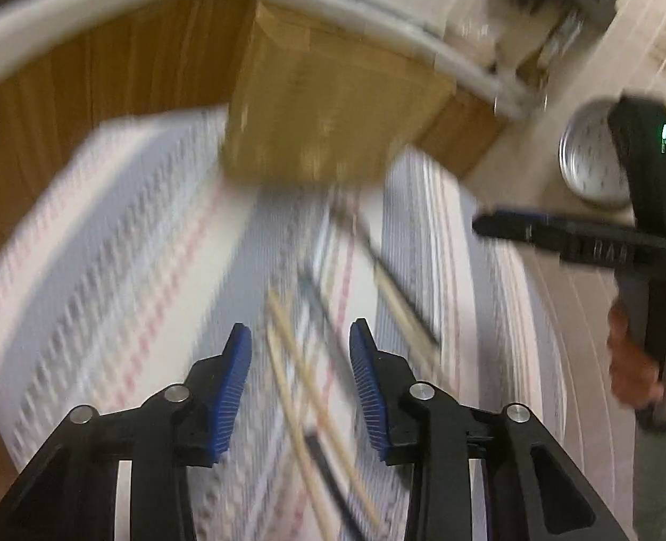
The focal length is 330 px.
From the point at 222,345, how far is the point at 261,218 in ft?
0.381

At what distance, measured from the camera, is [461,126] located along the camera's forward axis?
3.080 ft

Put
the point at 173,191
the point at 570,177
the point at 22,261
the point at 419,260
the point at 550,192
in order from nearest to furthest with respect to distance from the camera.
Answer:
the point at 22,261 < the point at 173,191 < the point at 419,260 < the point at 570,177 < the point at 550,192

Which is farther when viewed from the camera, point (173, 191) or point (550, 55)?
point (550, 55)

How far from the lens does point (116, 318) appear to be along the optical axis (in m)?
0.179

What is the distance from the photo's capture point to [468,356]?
29.7 centimetres

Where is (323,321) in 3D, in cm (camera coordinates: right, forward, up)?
(-0.7, 24.8, -3.9)

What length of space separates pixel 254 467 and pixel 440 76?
0.342 meters

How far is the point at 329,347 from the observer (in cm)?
23.9

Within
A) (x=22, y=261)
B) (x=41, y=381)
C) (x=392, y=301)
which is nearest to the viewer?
(x=41, y=381)

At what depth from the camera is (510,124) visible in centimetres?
90.2

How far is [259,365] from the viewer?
210 mm

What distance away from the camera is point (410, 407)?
75 millimetres

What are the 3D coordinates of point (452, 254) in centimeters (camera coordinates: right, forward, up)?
(14.1, 36.6, 1.7)

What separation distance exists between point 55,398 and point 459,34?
128.5 cm

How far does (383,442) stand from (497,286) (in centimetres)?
36.8

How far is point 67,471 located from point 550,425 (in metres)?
0.445

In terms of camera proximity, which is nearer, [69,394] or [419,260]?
[69,394]

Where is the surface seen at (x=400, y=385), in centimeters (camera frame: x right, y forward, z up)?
(1.9, 8.4, -3.1)

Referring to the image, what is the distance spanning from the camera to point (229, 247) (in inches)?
9.62

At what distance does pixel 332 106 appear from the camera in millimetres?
235

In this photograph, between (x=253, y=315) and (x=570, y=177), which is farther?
(x=570, y=177)

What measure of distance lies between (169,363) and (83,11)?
44.6 cm
